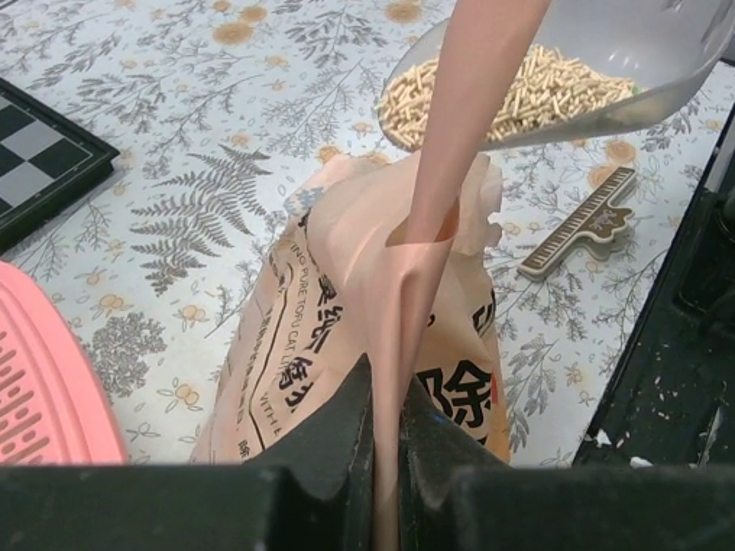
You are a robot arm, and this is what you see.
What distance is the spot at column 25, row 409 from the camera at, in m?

0.264 m

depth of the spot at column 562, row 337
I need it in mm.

386 mm

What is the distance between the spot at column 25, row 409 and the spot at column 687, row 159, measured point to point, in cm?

52.1 cm

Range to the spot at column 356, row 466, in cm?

8.2 cm

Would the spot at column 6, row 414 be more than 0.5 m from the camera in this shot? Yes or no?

no

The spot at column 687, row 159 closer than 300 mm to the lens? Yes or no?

no

